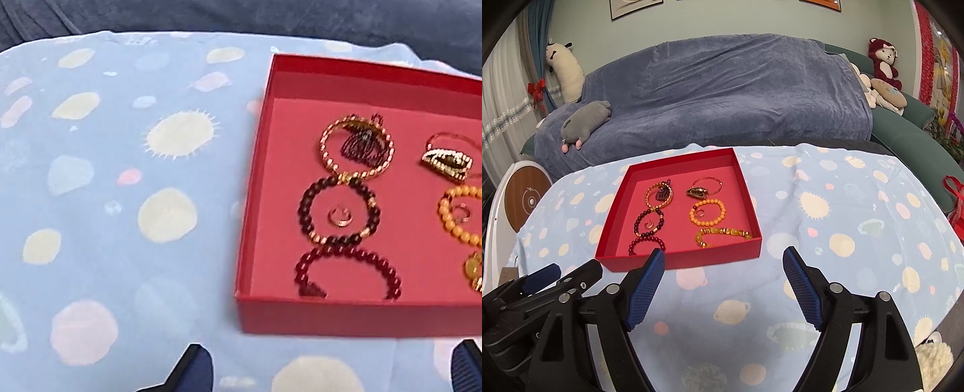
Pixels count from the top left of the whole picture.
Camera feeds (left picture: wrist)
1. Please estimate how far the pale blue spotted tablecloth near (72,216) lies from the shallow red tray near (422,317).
25.8 cm
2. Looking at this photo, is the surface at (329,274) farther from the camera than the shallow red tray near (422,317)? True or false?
true
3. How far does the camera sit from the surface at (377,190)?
30.7 cm
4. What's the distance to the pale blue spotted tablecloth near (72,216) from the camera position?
30.7 cm
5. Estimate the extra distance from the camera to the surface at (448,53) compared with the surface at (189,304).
54.4 cm
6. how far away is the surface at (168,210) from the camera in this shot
30.5 cm
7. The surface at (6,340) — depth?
23.8 cm
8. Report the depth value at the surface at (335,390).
20.8 cm
